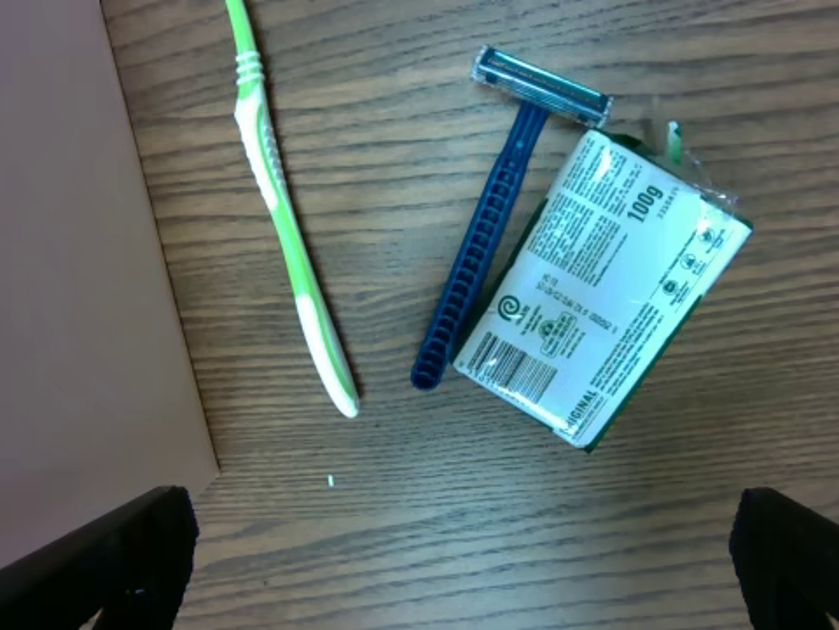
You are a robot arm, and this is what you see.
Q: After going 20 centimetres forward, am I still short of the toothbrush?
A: no
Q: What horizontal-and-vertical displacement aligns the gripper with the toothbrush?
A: 6.8 centimetres to the left and 5.5 centimetres up in the tool frame.
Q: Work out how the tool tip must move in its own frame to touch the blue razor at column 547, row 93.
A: The TCP reaches the blue razor at column 547, row 93 after a tool-frame translation of 2.8 centimetres to the right, 6.0 centimetres up and 11.2 centimetres forward.
